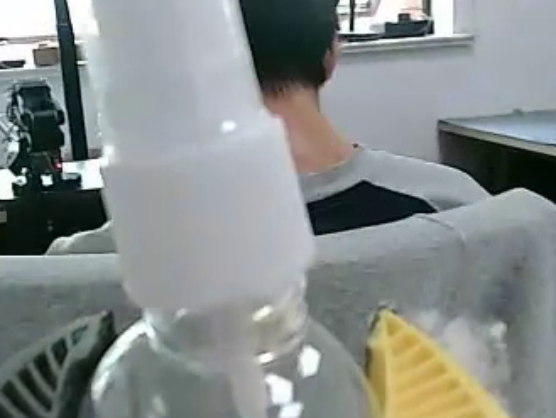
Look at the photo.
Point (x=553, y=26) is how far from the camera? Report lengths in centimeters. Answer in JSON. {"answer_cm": 249.9}
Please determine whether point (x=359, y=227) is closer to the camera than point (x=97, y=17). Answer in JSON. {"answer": false}
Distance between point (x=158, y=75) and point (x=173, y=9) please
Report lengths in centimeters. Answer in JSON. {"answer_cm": 1.0}
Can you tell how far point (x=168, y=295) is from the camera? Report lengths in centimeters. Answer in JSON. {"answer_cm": 12.5}
